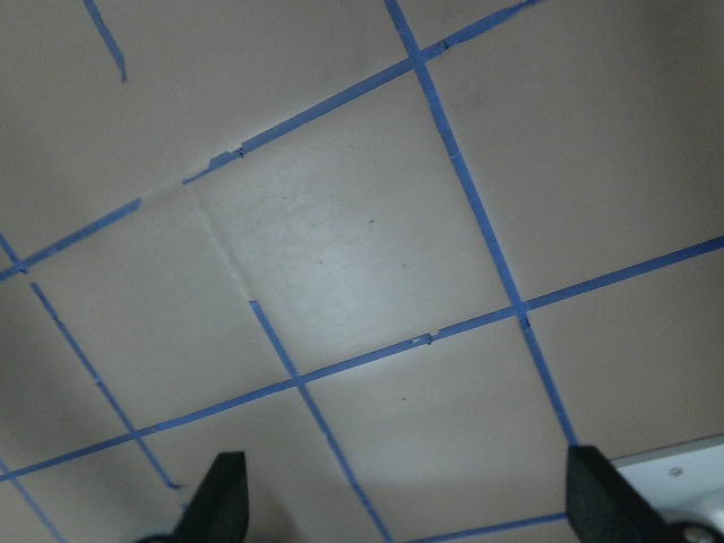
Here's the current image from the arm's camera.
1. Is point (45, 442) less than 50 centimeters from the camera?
No.
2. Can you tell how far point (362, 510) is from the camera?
62.2 centimeters.
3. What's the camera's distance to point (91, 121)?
50.4 centimeters.
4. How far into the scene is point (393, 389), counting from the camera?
55.2 centimeters.
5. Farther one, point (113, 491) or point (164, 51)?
Point (113, 491).
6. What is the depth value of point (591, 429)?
52.4 centimeters.
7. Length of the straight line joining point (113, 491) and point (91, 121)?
48.0 centimeters.
